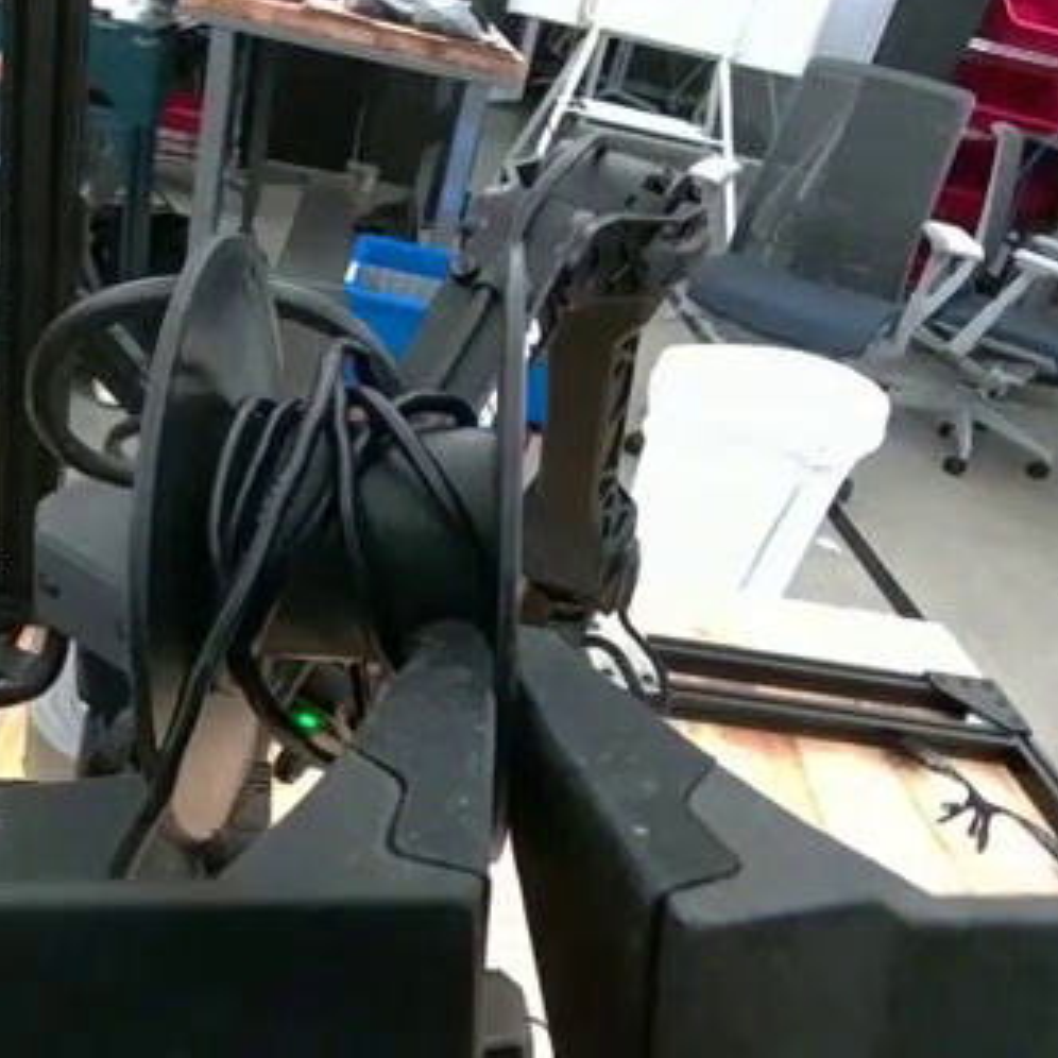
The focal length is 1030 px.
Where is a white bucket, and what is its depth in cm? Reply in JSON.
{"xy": [766, 419], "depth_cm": 179.8}
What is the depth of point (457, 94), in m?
2.920
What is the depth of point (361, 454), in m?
0.123
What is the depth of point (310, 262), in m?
2.757
